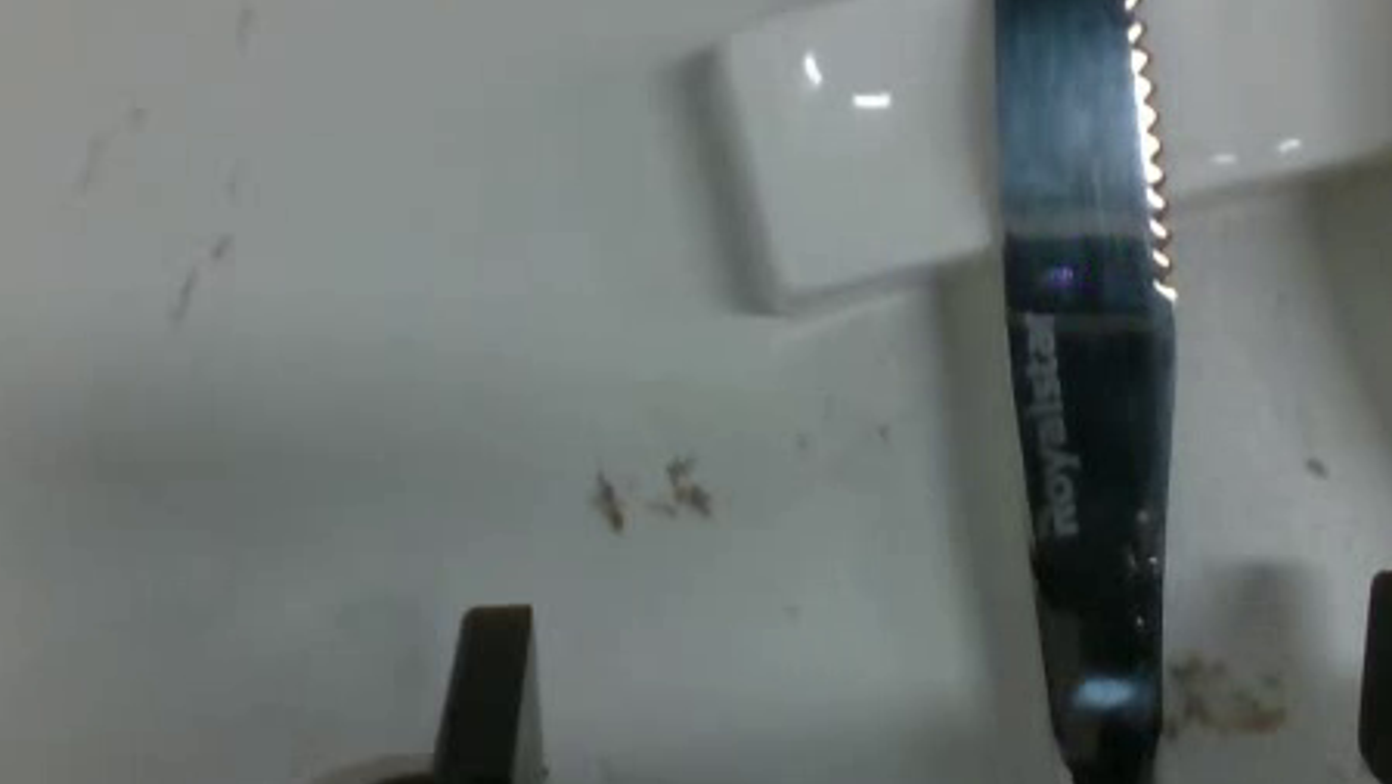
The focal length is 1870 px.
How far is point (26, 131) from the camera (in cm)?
22.6
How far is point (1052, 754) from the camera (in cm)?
21.3
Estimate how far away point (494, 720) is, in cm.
15.5
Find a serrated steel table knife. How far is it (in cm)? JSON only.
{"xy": [1074, 308], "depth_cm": 20.0}
